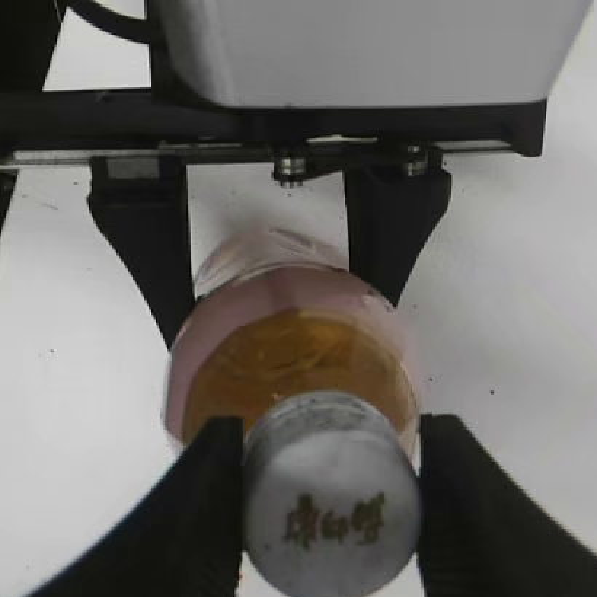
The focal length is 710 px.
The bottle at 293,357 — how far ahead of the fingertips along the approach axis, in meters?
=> 0.027m
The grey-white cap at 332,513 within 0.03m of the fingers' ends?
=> yes
